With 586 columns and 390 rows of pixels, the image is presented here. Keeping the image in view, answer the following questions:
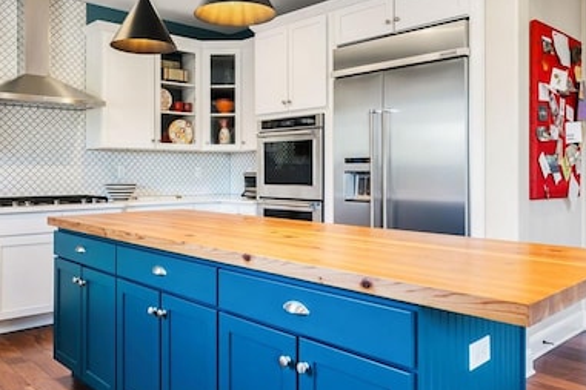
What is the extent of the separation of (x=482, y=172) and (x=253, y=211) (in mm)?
2212

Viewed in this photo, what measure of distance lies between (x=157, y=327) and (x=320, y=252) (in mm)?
857

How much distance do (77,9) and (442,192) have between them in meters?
3.43

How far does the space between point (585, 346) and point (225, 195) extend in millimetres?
3461

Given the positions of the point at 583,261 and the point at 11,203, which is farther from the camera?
the point at 11,203

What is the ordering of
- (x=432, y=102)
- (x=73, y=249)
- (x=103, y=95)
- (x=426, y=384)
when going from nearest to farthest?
(x=426, y=384) → (x=73, y=249) → (x=432, y=102) → (x=103, y=95)

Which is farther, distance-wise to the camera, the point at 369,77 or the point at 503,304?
the point at 369,77

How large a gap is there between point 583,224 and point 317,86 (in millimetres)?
2138

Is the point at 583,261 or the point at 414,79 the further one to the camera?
the point at 414,79

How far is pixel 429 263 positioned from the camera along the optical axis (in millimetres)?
1520

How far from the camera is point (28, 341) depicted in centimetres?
363

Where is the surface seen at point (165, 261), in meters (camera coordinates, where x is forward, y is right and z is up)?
(2.10, -0.50, -0.26)

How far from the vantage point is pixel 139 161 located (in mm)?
5074

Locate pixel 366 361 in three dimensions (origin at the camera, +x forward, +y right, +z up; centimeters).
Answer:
(142, 18, -42)

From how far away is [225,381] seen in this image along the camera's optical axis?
6.02 ft

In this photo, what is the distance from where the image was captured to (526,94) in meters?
3.15

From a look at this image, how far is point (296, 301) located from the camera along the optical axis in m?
1.57

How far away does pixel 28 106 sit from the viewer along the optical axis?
4.28 meters

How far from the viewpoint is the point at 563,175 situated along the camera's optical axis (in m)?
3.63

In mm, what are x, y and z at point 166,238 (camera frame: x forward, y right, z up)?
(2017, -475, -163)

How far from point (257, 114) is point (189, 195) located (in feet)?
4.29

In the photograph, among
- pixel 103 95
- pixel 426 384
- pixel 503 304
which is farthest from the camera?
pixel 103 95

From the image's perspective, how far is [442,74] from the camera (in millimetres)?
3322
